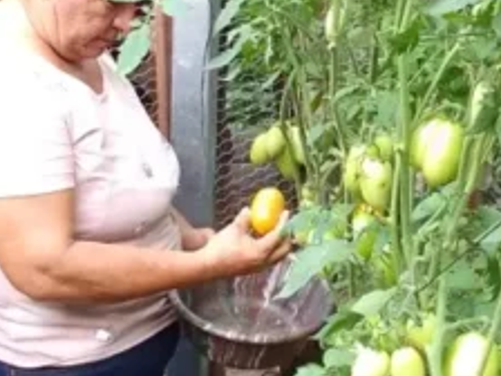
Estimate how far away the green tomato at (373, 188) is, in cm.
142.2
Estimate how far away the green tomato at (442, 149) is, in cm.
123.5
